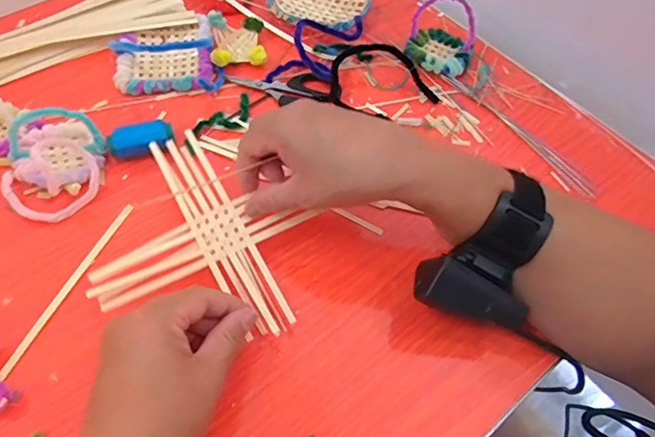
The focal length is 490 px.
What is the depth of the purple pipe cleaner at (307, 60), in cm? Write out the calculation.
Opposite edges: (265, 80), (361, 18)
True span ~ 11.0 cm
Apparent span = sqrt((361 - 265)**2 + (80 - 18)**2) = 114 px
Distance from the camera = focal length * true span / apparent span = 490 * 11.0 / 114 = 47.3 cm
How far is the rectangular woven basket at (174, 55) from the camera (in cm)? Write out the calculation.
Opposite edges: (113, 78), (211, 51)
True span ~ 9.7 cm
Apparent span = sqrt((211 - 113)**2 + (78 - 51)**2) = 102 px
Distance from the camera = focal length * true span / apparent span = 490 * 9.7 / 102 = 46.6 cm
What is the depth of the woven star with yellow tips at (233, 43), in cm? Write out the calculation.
Opposite edges: (210, 54), (267, 54)
True span ~ 5.7 cm
Apparent span = 267 - 210 = 57 px
Distance from the camera = focal length * true span / apparent span = 490 * 5.7 / 57 = 49.0 cm
